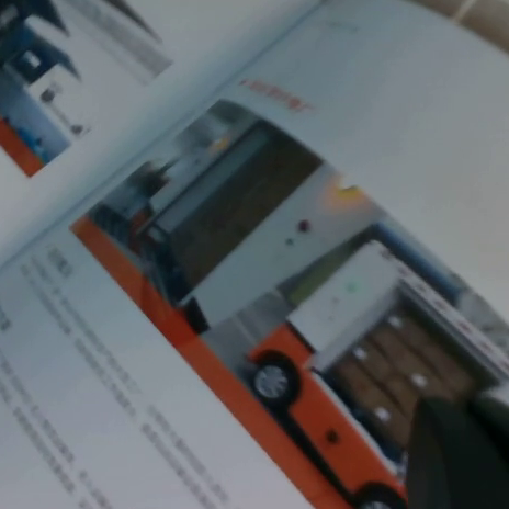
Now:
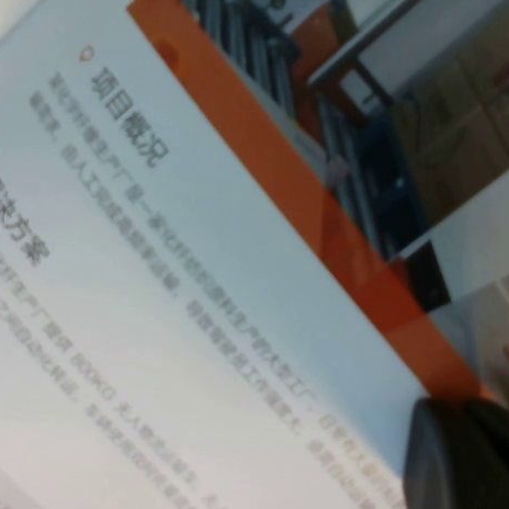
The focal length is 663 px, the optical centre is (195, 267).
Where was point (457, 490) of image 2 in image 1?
on the gripper
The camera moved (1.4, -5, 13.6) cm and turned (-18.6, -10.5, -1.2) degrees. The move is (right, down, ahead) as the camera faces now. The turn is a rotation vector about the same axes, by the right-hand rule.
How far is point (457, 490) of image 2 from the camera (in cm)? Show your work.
Match in image 1: it moves with the camera, so can't triangulate
Depth by eye ≈ 8.5 cm
